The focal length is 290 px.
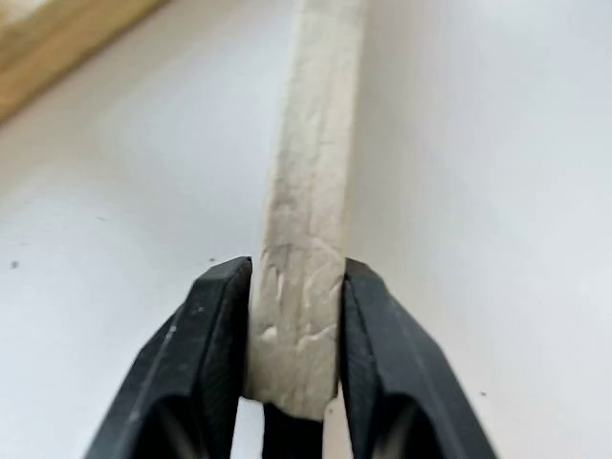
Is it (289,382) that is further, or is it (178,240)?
(178,240)

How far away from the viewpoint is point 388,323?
0.06m

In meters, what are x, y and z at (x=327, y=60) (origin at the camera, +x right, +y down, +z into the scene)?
(0.008, -0.055, 0.086)

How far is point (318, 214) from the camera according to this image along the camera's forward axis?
0.07m

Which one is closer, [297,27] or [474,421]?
[474,421]

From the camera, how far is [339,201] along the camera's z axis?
0.249 feet

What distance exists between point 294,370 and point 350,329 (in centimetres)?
1.7

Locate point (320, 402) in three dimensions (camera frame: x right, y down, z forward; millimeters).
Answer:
(5, 37, 68)

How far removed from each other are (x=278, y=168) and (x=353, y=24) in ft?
0.17

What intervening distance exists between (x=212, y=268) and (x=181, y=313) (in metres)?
0.02

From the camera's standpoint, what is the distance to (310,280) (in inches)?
2.80

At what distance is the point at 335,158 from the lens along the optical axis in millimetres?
79

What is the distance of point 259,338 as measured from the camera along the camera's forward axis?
7.0 cm

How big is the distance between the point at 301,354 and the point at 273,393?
0.01 metres

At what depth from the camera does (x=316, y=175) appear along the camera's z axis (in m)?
0.08

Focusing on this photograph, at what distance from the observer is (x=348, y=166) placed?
7.8cm

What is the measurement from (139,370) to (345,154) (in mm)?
70

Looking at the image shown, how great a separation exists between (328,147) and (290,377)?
0.06m

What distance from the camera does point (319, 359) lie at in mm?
69

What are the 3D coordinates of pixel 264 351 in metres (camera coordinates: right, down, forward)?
(-0.009, 0.025, 0.069)
